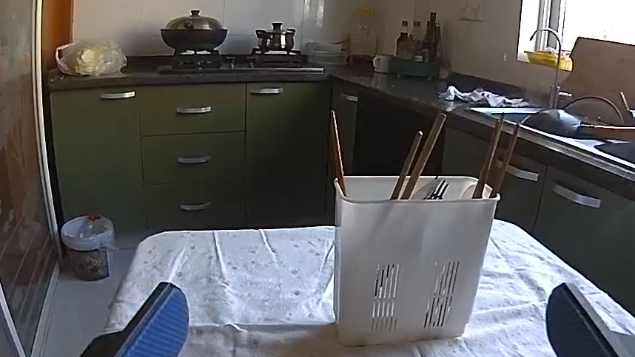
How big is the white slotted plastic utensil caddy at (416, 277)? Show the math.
Physical span ≈ 15.4 cm
Opposite edges: (416, 185), (416, 339)
Span in the image = 339 − 185 = 154 px
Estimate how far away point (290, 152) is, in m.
2.103
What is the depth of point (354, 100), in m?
1.865
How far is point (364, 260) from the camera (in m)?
0.392
